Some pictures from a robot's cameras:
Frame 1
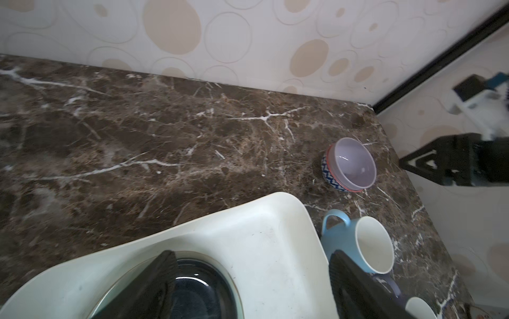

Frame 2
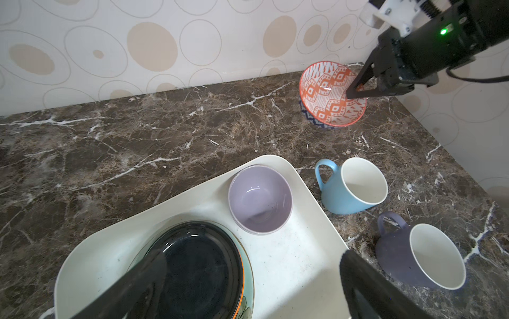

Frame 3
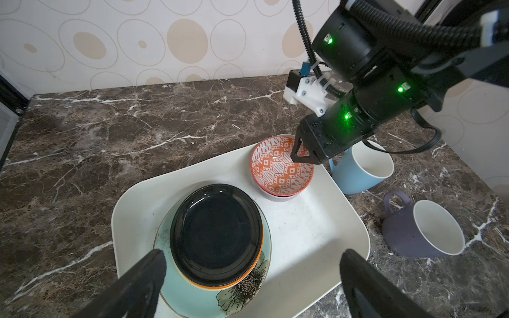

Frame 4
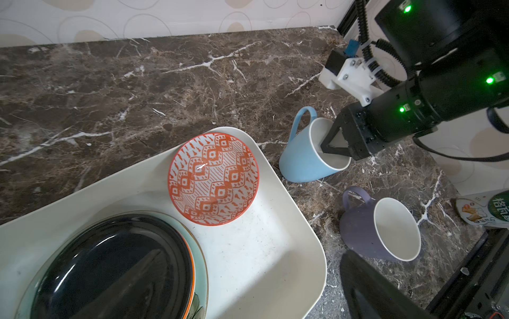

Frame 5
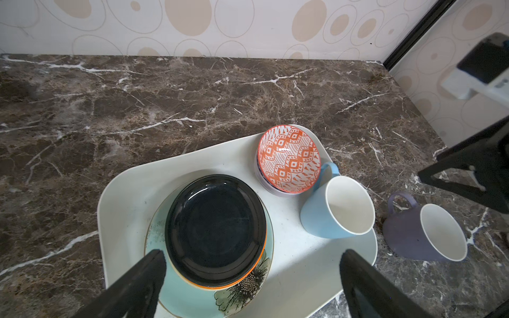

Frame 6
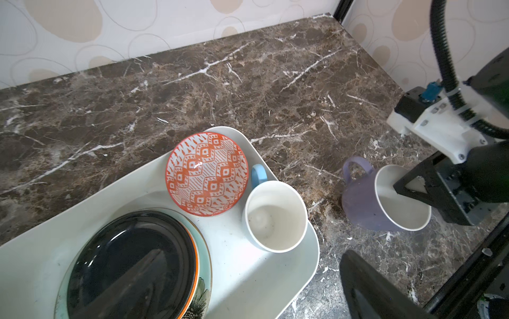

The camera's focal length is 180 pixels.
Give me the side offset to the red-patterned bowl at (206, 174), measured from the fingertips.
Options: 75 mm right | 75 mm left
75 mm left
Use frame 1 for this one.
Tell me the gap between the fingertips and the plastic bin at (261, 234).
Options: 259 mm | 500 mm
259 mm
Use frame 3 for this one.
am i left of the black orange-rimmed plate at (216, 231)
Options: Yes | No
No
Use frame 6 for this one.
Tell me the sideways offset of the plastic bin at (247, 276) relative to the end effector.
6 mm left
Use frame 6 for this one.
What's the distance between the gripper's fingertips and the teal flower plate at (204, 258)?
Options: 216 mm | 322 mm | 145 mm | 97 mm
216 mm
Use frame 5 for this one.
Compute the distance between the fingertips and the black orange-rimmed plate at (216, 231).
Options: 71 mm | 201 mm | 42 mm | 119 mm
201 mm
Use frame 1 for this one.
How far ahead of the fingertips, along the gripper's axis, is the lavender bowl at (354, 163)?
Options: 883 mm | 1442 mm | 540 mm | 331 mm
331 mm
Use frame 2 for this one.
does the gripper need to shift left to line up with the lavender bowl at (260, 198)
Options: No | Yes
No
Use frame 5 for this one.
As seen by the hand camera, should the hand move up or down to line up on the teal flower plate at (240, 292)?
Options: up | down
down
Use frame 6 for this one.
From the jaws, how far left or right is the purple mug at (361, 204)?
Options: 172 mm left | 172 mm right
172 mm right
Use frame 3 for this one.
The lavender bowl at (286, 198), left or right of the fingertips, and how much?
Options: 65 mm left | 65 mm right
65 mm right
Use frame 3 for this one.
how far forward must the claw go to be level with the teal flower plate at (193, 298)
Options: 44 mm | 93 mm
93 mm
